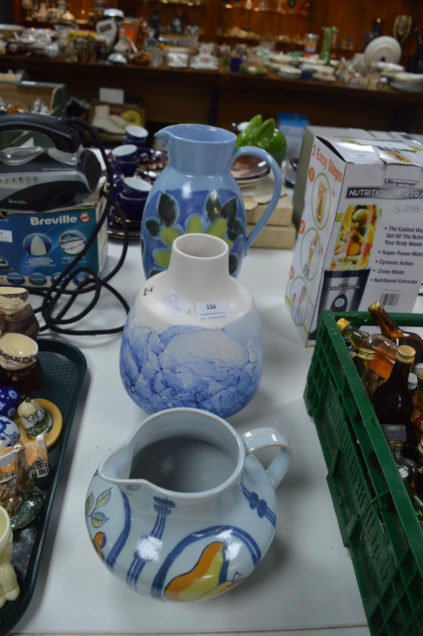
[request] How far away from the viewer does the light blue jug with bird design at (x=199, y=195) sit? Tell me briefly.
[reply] Somewhere near 41.8 inches.
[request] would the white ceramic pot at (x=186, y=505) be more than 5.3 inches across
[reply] Yes.
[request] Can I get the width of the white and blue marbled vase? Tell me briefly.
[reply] It measures about 6.7 inches.
